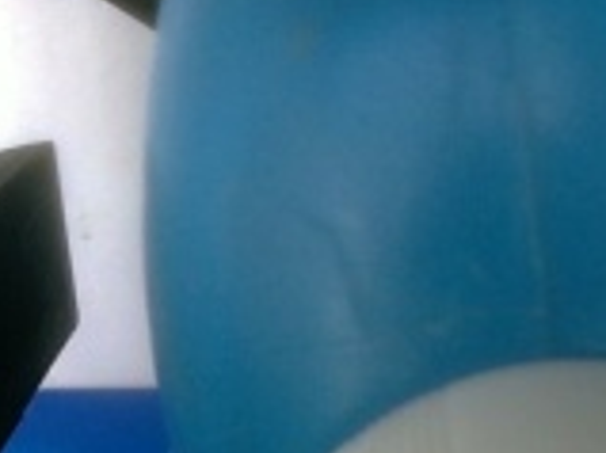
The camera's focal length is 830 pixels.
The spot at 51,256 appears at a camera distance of 10 cm.
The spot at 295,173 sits 8 cm from the camera.
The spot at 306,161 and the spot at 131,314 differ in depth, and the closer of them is the spot at 306,161.
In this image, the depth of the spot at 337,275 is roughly 8 cm.
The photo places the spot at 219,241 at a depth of 8 cm.
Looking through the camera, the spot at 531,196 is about 6 cm away.
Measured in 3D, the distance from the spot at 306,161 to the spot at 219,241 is 1 cm.
